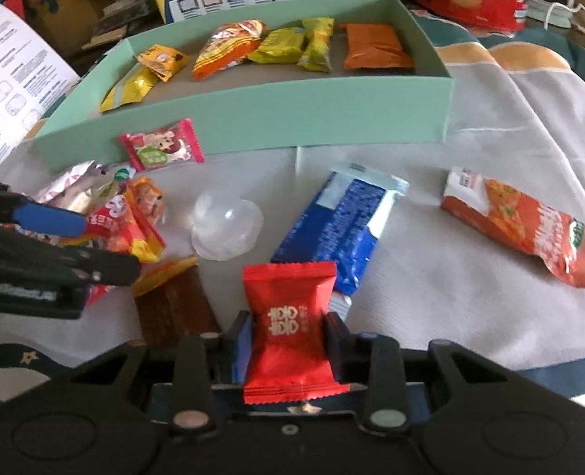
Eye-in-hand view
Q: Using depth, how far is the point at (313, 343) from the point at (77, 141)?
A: 27.9 cm
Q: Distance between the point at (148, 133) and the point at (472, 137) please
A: 26.2 cm
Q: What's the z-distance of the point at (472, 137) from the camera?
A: 23.7 cm
